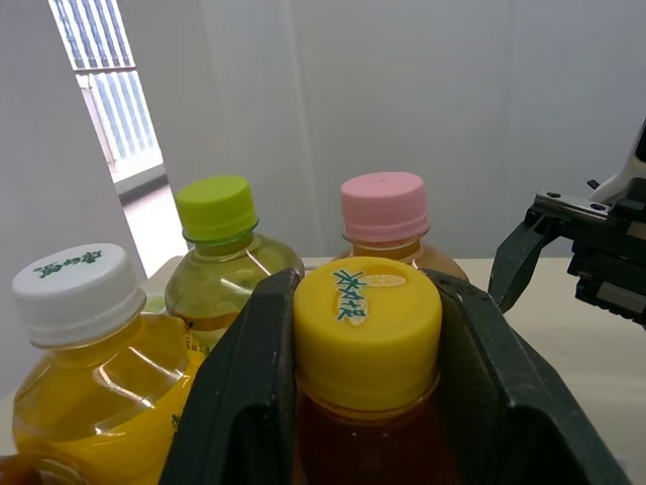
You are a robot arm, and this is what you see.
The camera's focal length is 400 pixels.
range to the spot at (621,279): 17cm
the spot at (626,273) ↔ the spot at (155,58) distance: 88cm
closer to camera (the spot at (83,159) vs the spot at (488,324)): the spot at (488,324)
estimated depth of the spot at (131,387): 11cm
